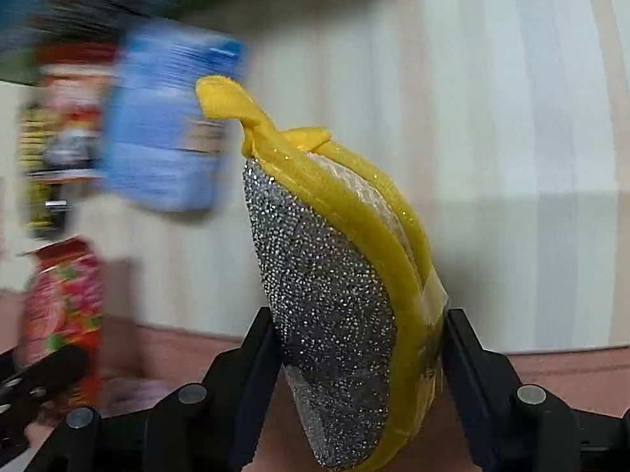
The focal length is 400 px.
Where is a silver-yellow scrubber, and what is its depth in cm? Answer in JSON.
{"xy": [338, 295], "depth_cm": 9.7}
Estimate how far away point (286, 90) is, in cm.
19.4
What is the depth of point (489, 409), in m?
0.073
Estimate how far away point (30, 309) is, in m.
0.188
